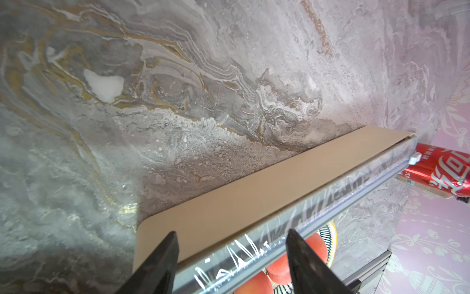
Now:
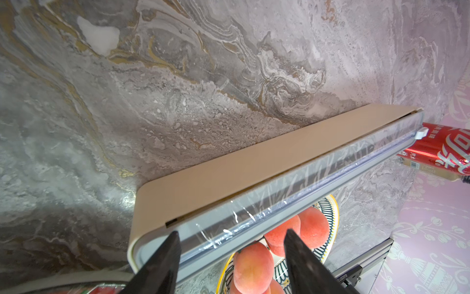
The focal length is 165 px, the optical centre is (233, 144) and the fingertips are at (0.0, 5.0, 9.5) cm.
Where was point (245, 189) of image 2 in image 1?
[246, 227]
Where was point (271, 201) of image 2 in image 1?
[270, 238]
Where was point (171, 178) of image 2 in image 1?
[172, 211]
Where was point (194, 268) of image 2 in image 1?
out of view
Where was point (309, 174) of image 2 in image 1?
[307, 207]
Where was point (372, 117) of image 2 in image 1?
[367, 142]
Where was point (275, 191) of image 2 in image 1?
[274, 227]
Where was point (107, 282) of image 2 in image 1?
out of view
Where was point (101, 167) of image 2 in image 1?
[102, 206]
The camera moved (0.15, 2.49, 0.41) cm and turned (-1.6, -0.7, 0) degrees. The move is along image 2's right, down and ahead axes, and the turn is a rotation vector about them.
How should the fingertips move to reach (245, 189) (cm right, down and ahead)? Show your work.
In image 1: (246, 227)
Lens distortion: small
Corrected for the turn = (246, 227) rotated by (1.6, 0.7, 0) degrees = (248, 221)
Shift in y = 221 − 189 = 32 px
Pixels from centre = 221 − 144 = 77 px
Depth = (focal length × move down − pixels from centre × move ahead) / shift = (165 × 2.49 − 77 × 0.41) / 32 = (410.85 − 31.57) / 32 = 379.28 / 32 = 11.9 cm
Right of the camera ≈ 0.9 cm
Down from the camera ≈ 3.0 cm
From the fingertips = (right, down, depth) − fingertips = (0.9, 3.0, 11.9) − (0.0, 5.0, 9.5) = (0.9, -2.0, 2.4) cm
Between the fingers? no
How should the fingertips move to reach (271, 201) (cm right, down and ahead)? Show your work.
In image 1: (270, 238)
Lens distortion: small
Corrected for the turn = (270, 238) rotated by (1.6, 0.7, 0) degrees = (272, 232)
Shift in y = 232 − 201 = 31 px
Pixels from centre = 232 − 144 = 88 px
Depth = (focal length × move down − pixels from centre × move ahead) / shift = (165 × 2.49 − 88 × 0.41) / 31 = (410.85 − 36.08) / 31 = 374.77 / 31 = 12.1 cm
Right of the camera ≈ 2.8 cm
Down from the camera ≈ 3.9 cm
From the fingertips = (right, down, depth) − fingertips = (2.8, 3.9, 12.1) − (0.0, 5.0, 9.5) = (2.8, -1.1, 2.6) cm
Between the fingers? no
